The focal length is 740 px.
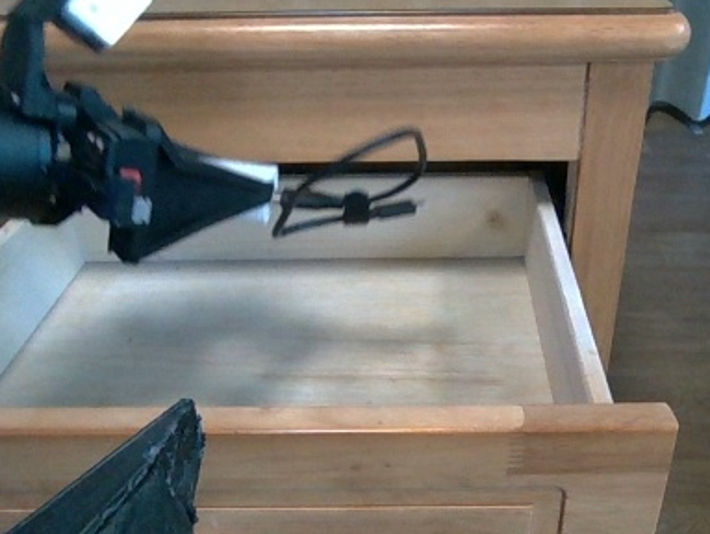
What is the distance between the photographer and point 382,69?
0.42 m

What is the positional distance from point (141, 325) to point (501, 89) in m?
0.28

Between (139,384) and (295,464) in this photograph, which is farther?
(139,384)

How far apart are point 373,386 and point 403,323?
63mm

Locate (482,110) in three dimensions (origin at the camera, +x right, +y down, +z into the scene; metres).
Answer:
(0.075, -0.092, 0.425)

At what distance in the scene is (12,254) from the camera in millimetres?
481

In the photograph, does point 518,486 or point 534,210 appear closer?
point 518,486

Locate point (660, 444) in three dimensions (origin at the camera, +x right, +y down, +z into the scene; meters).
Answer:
(0.111, 0.065, 0.259)

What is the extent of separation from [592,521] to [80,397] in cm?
30.7

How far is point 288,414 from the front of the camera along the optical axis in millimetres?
274

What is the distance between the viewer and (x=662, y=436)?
0.844 ft

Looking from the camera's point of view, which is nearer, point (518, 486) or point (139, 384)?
point (518, 486)

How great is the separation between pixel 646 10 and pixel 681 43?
0.03m

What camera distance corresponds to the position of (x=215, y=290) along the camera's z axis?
54.1 cm

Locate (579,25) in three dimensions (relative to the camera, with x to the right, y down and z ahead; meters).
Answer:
(0.122, -0.132, 0.389)

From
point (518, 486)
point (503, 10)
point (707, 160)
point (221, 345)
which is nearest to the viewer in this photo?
point (518, 486)

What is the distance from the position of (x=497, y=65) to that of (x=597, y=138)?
7.8 cm

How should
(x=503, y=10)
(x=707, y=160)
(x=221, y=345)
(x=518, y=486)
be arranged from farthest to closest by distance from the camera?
1. (x=707, y=160)
2. (x=221, y=345)
3. (x=503, y=10)
4. (x=518, y=486)

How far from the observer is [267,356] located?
473 mm

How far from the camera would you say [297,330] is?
0.49 metres

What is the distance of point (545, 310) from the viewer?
0.44 meters

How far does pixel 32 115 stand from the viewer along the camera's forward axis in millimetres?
289

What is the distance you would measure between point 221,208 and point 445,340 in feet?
0.66
